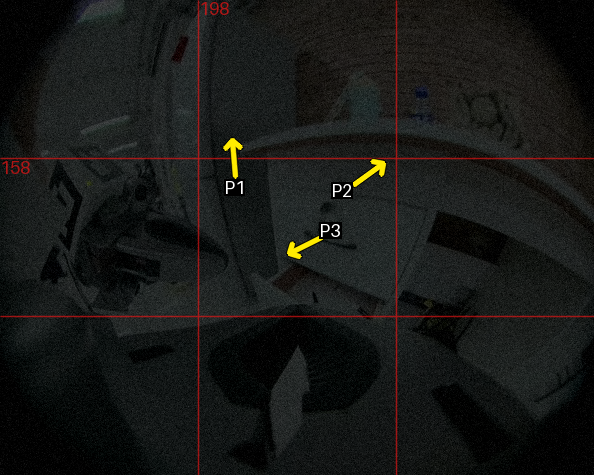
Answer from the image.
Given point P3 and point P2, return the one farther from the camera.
Point P3.

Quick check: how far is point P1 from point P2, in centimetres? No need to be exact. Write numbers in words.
Fifty-three centimetres.

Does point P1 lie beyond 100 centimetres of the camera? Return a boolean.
False

